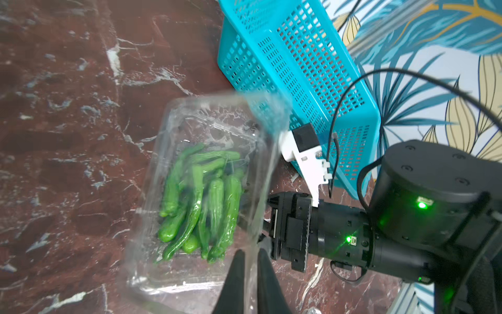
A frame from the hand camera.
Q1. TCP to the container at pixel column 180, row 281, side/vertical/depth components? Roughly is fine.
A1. 8 cm left / 13 cm down / 6 cm forward

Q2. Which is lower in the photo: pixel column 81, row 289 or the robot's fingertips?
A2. pixel column 81, row 289

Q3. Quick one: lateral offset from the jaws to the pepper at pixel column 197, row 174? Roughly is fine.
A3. 6 cm left

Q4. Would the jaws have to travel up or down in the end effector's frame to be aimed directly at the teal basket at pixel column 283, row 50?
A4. up

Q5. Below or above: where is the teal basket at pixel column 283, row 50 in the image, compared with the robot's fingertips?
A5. above

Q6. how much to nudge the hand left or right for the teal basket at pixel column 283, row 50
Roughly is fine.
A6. 8 cm right

